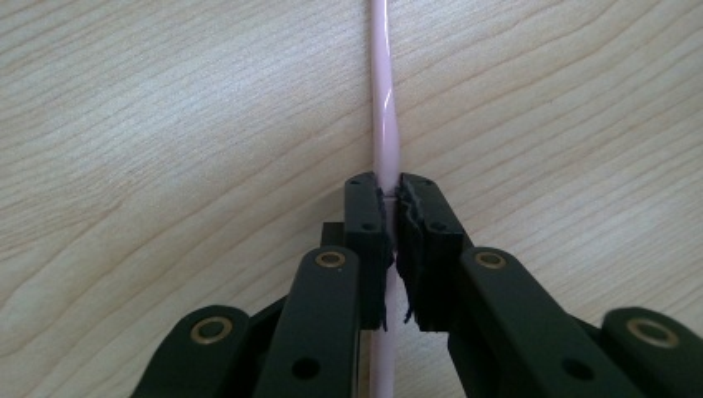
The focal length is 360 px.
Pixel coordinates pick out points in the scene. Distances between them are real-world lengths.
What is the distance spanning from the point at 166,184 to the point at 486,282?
92mm

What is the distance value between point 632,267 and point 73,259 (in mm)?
185

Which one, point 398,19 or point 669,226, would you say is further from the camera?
point 669,226

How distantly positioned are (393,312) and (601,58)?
103 millimetres

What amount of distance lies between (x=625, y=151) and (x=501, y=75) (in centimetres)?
5.2

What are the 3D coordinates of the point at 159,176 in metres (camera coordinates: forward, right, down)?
(0.106, -0.057, -0.007)

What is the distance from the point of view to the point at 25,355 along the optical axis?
4.34 inches

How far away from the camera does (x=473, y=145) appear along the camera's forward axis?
11.4cm

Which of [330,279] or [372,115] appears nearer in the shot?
[330,279]

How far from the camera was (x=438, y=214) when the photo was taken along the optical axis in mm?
80

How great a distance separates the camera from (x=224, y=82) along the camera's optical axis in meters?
0.104

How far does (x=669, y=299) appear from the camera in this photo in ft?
0.431

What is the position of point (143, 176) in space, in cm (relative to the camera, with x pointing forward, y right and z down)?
(10.5, -6.1, -0.7)

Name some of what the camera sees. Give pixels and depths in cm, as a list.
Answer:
- pink toothbrush (382,100): 10.8 cm

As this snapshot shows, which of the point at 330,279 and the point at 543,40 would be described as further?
the point at 543,40

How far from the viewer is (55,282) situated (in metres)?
0.108

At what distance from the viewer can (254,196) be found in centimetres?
11.0

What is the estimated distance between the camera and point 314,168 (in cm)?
11.0
